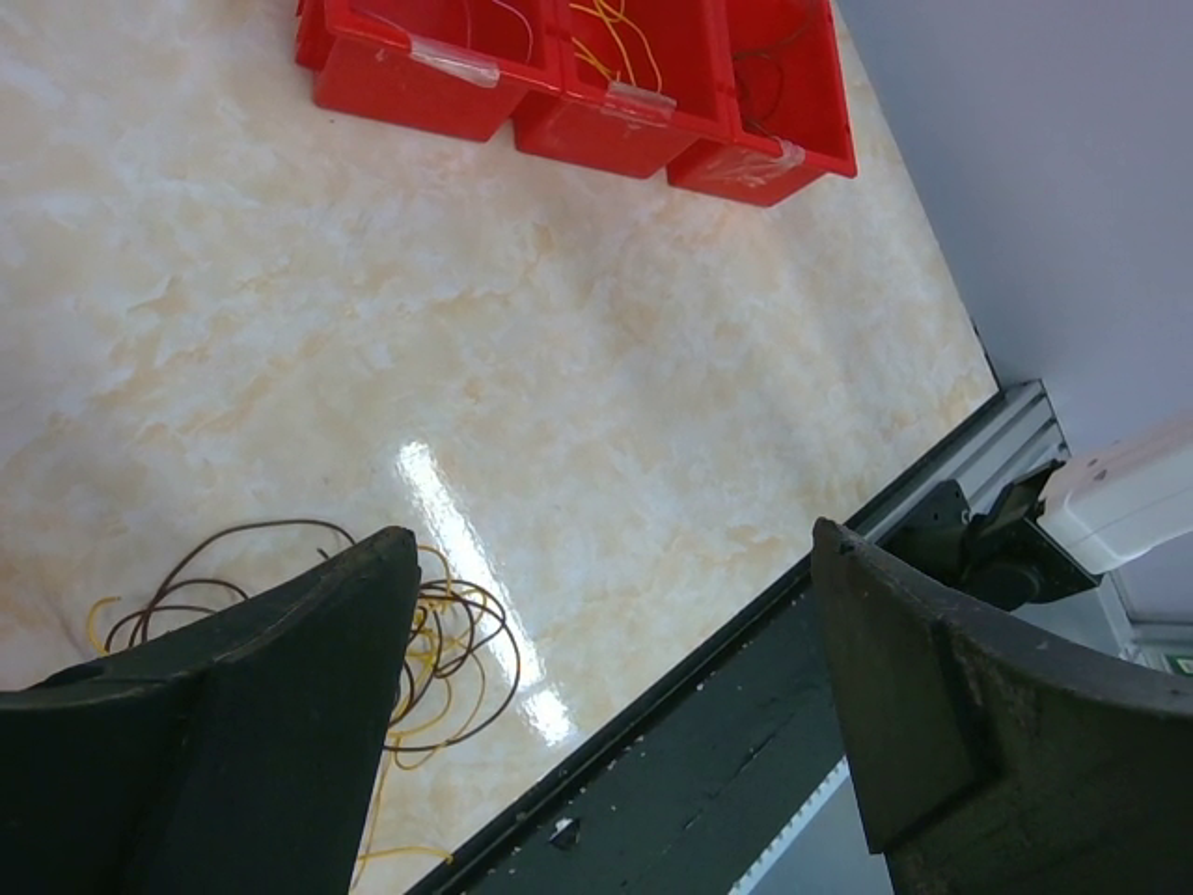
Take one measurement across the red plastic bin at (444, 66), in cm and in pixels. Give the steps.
Real size ≈ 12.3 cm
Edge pixels: (315, 70), (558, 70)
Size in pixels = 558 - 315 = 243 px
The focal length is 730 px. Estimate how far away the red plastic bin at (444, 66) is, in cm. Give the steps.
Distance = focal length · real size / size in pixels = 730 · 12.3 / 243 = 37.0 cm
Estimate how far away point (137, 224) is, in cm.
33.7
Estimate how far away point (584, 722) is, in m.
0.42
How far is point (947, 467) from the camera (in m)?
0.65
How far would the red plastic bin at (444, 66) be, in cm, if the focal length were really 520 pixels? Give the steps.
Distance = focal length · real size / size in pixels = 520 · 12.3 / 243 = 26.3 cm
